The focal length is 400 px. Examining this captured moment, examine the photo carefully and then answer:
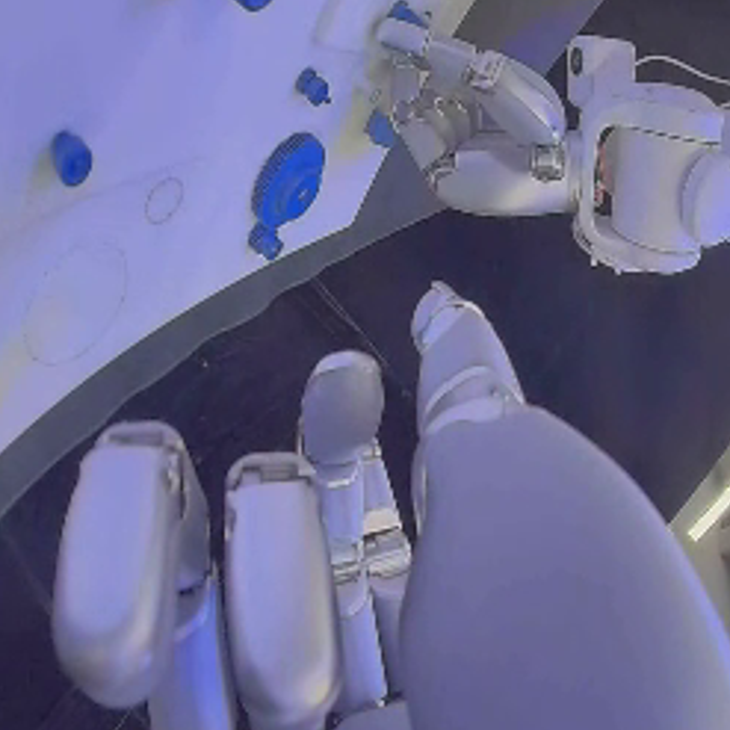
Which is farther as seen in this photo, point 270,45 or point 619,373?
point 619,373

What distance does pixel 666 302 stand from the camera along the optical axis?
92.8 cm

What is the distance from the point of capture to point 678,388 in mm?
945

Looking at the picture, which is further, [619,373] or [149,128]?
[619,373]

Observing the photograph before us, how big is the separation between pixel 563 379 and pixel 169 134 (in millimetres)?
1080

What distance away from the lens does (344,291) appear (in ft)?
2.93

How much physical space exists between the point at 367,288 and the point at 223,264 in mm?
638

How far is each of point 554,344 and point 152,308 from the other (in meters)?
1.00

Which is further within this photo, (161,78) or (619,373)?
(619,373)

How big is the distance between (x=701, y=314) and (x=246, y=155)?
1239 mm

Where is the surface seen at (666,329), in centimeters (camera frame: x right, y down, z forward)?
(85.6, -12.0, 93.7)

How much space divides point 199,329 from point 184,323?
0.084 ft

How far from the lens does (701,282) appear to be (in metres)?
0.89

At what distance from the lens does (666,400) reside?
37.74 inches

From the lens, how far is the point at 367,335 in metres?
0.90

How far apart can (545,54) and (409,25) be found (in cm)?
46.0

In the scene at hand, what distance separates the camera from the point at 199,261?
0.27 meters

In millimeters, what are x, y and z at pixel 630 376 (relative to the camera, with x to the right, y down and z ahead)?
(761, 2, 982)

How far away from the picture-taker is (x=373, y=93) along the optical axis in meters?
0.28

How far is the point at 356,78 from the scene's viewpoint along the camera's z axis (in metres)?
0.27

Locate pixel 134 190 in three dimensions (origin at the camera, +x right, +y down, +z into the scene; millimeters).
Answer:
(-115, -71, 181)

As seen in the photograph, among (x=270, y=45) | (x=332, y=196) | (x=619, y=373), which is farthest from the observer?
(x=619, y=373)

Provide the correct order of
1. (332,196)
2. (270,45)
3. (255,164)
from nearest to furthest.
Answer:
(270,45)
(255,164)
(332,196)
